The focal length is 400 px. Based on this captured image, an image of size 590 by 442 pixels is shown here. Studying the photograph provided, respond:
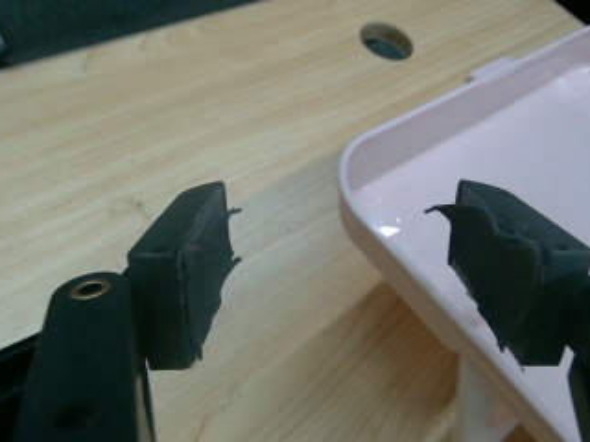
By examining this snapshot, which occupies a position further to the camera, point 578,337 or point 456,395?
point 456,395

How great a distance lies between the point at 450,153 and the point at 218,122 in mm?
148

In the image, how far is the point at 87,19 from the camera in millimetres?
1180

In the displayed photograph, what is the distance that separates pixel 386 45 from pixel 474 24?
0.371ft

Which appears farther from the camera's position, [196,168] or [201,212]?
[196,168]

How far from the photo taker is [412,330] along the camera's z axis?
8.70 inches

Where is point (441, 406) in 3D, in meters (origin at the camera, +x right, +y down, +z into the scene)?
(0.077, 0.097, 0.204)

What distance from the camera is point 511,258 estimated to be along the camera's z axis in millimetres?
79

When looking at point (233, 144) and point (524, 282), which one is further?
point (233, 144)

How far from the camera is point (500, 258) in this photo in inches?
3.23

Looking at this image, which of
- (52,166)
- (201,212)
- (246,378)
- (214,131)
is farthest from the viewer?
(214,131)

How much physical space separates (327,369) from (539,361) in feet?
0.452

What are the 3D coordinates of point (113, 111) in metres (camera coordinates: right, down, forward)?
(-0.113, -0.069, 0.254)

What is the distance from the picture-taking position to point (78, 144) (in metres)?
0.238

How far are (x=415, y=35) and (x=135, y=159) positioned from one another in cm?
26.9

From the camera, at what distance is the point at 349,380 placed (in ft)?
0.662

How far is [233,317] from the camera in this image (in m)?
0.207

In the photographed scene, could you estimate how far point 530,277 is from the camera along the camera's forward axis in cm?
7.4

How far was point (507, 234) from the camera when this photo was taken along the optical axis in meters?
0.079

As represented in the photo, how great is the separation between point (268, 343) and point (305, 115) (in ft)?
0.528

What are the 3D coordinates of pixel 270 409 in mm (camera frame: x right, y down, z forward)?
(-12, 90, 189)

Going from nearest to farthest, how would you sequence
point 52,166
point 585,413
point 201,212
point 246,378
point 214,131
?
point 585,413 → point 201,212 → point 246,378 → point 52,166 → point 214,131

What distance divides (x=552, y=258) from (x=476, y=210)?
22 mm
